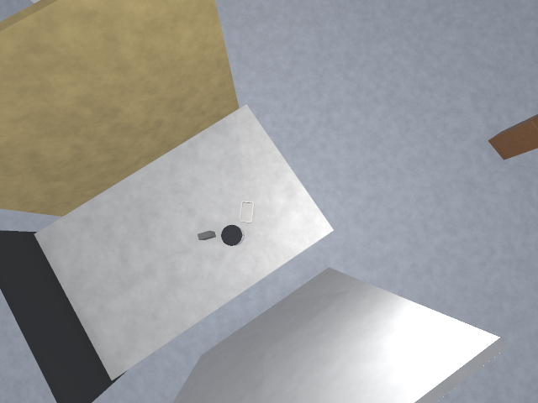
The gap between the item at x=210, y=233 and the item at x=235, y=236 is 4 cm.
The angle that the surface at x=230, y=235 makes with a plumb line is 90°.
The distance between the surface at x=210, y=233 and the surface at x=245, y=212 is 17 cm.
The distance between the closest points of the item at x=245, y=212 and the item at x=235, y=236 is 2 cm.
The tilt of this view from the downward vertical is 9°.
